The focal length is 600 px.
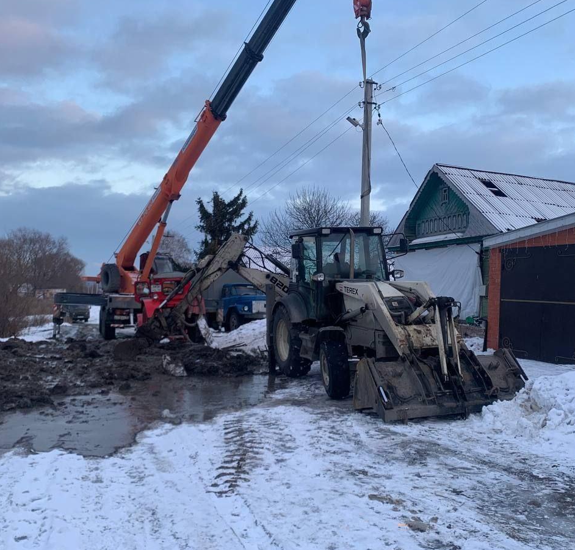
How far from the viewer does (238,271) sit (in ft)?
46.2

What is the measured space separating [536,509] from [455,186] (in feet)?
50.2

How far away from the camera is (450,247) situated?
19140mm

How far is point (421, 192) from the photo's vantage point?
20991 millimetres

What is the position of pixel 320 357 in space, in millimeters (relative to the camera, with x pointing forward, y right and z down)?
(9580, 519, 1314)

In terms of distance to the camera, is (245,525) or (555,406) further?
(555,406)

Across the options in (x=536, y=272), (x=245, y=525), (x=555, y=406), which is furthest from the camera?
(x=536, y=272)

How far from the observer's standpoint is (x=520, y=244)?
12.9 meters

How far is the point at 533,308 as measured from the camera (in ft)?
40.9

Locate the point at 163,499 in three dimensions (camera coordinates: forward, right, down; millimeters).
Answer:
(5197, -1064, 1930)

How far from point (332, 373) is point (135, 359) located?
6.22 metres

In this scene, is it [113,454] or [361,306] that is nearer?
[113,454]

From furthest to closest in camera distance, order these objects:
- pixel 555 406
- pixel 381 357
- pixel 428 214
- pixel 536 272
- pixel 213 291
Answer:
pixel 213 291 > pixel 428 214 > pixel 536 272 > pixel 381 357 > pixel 555 406

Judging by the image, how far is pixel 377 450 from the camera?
652cm

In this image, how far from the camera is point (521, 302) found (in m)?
12.8

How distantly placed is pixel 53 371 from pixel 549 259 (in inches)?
404

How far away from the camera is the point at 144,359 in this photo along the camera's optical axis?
13578 millimetres

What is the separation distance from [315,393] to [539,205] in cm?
1301

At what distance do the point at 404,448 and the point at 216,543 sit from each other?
113 inches

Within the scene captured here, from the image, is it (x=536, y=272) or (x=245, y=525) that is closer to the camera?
(x=245, y=525)

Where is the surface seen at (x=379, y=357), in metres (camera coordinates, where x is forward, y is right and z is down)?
(8.51, 1.30, 1.17)

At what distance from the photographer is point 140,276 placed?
17357 millimetres

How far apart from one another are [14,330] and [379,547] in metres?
19.1
